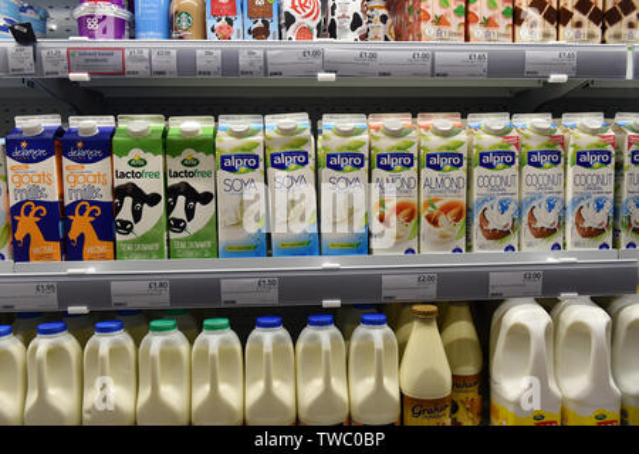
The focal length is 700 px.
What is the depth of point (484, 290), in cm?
110.5
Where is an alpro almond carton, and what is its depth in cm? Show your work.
Pixel: (442, 183)
Edges: (442, 114), (442, 251)
Apparent size = 251 − 114 = 137 px
True size ≈ 22.7 cm
Distance from the camera = focal length × true size ÷ apparent size = 700 × 22.7 ÷ 137 = 116.0 cm
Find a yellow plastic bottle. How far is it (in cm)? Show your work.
Pixel: (425, 373)
Edges: (423, 305), (426, 424)
Apparent size = √((426 − 423)² + (424 − 305)²) = 119 px
True size ≈ 19.1 cm
Distance from the camera = focal length × true size ÷ apparent size = 700 × 19.1 ÷ 119 = 112.4 cm
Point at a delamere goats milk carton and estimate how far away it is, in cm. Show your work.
Pixel: (36, 187)
Edges: (34, 117), (37, 260)
Apparent size = √((37 − 34)² + (260 − 117)²) = 143 px
True size ≈ 22.9 cm
Distance from the camera = focal length × true size ÷ apparent size = 700 × 22.9 ÷ 143 = 112.1 cm
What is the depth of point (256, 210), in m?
1.13
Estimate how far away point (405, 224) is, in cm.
115.0
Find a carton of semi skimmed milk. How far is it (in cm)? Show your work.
Pixel: (139, 187)
Edges: (138, 115), (141, 258)
Apparent size = √((141 − 138)² + (258 − 115)²) = 143 px
True size ≈ 23.1 cm
Distance from the camera = focal length × true size ÷ apparent size = 700 × 23.1 ÷ 143 = 113.1 cm
